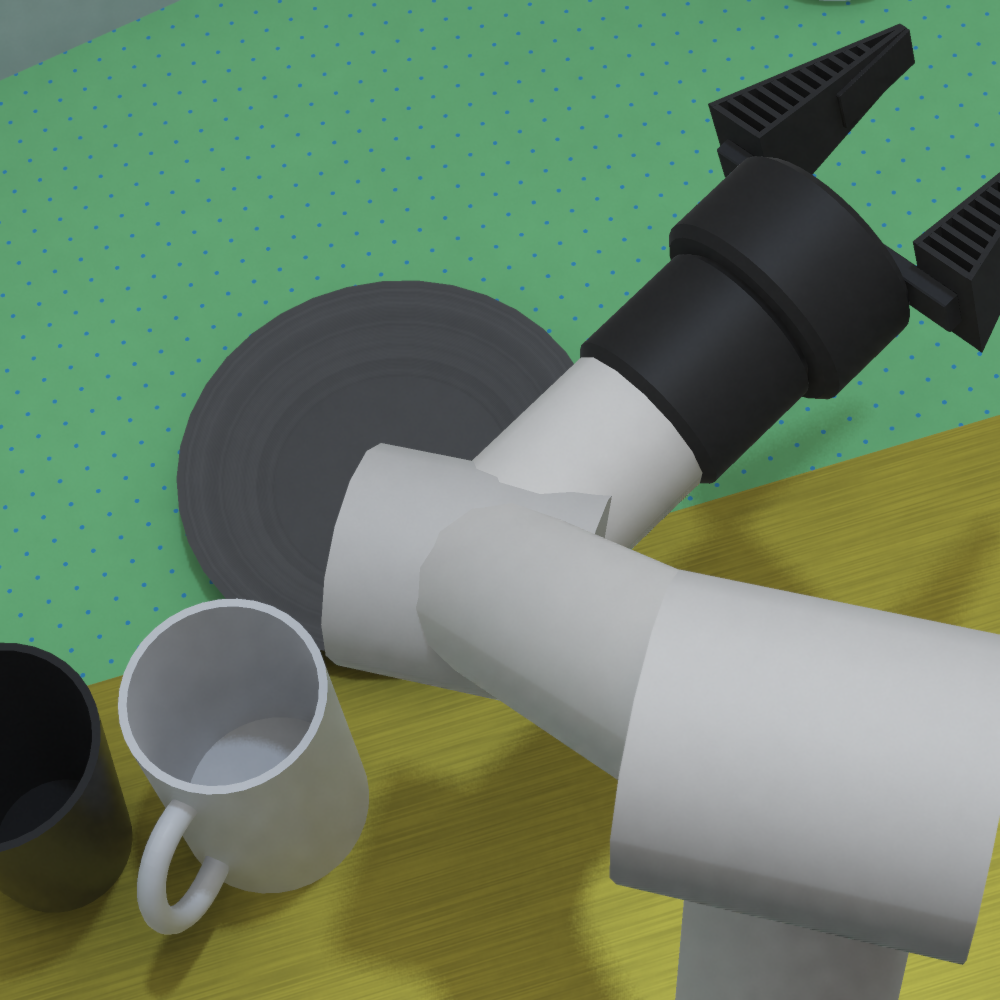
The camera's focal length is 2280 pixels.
I'd like to know which is nearer the camera: pixel [961, 630] or pixel [188, 917]. Answer: Pixel [961, 630]
please estimate depth for pixel [347, 732] Answer: Approximately 82.6 centimetres
Relative to pixel [787, 147], how far back does the mug at [234, 727] sit? Answer: Approximately 16.5 centimetres
